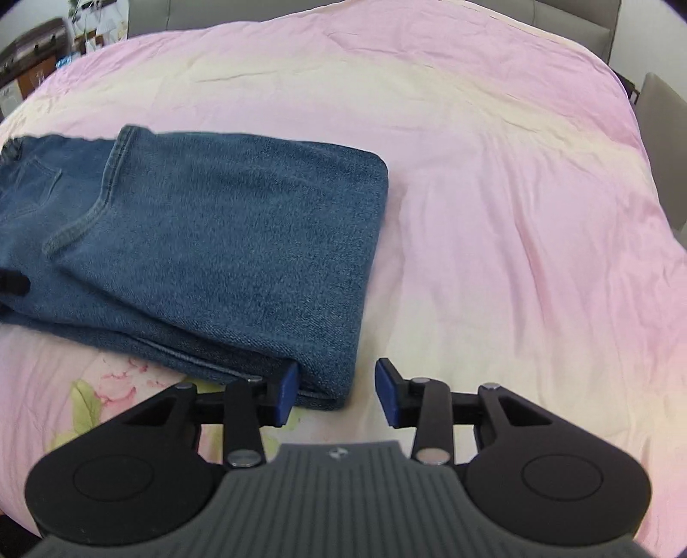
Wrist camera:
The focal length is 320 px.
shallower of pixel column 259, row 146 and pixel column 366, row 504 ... pixel column 366, row 504
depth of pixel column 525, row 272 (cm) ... 25.0
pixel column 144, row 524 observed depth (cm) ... 3.4
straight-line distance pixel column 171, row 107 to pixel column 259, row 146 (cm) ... 24.5
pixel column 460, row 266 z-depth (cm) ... 25.0
